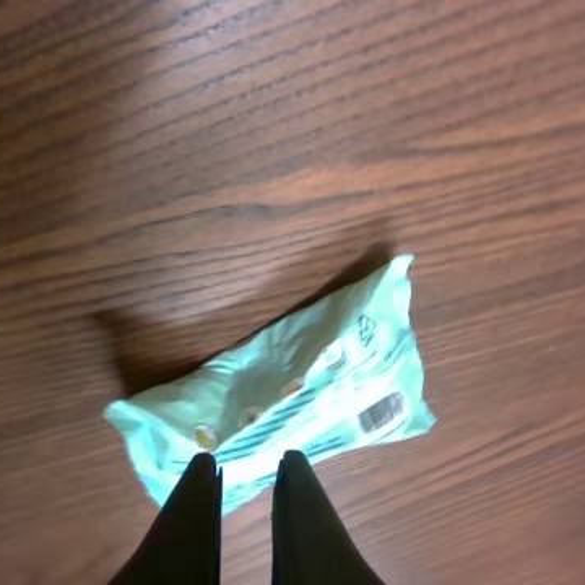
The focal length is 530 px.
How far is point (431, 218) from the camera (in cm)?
20.8
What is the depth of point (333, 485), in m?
0.272
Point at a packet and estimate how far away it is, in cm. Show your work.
Pixel: (286, 382)
Edges: (257, 334), (323, 458)
Size in pixels = √((323 − 257)² + (458 − 334)²) = 140 px
Physical size ≈ 5.6 cm
Distance from the camera = focal length × physical size / size in pixels = 530 × 5.6 / 140 = 21.2 cm
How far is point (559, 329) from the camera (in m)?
0.248
